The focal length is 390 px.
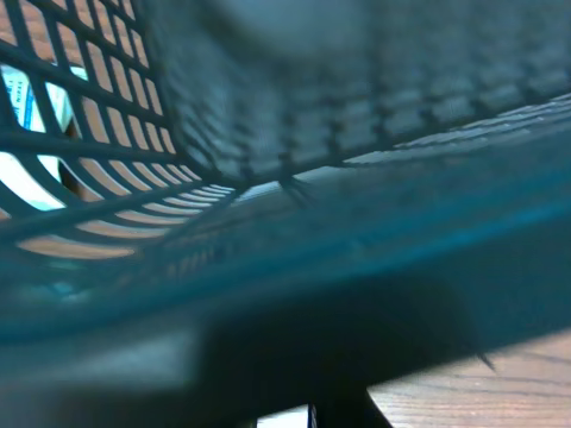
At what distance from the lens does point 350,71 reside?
0.289m

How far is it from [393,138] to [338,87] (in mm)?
55

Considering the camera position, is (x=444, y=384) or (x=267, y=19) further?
(x=444, y=384)

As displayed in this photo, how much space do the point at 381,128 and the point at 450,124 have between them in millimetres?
50

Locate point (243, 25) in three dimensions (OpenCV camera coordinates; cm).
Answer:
(-3.2, -14.1, 28.6)

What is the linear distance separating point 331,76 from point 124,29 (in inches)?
6.23

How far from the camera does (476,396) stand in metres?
0.327

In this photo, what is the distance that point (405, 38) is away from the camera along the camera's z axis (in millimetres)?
290

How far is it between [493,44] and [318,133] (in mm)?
144

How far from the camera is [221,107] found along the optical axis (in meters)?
0.287

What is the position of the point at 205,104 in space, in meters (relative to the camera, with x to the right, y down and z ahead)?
(-0.061, -0.082, 0.287)

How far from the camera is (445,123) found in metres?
0.291

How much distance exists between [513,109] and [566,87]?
1.64 inches

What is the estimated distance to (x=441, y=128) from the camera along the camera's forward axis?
291 millimetres

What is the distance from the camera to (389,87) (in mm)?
290

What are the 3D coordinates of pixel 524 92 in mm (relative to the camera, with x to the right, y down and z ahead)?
(174, -89, 292)

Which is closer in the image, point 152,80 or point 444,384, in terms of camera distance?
point 152,80

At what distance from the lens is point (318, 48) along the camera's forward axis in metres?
0.288

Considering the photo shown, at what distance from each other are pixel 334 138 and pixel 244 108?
0.071 metres

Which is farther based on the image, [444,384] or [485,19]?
[444,384]

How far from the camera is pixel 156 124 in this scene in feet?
0.943
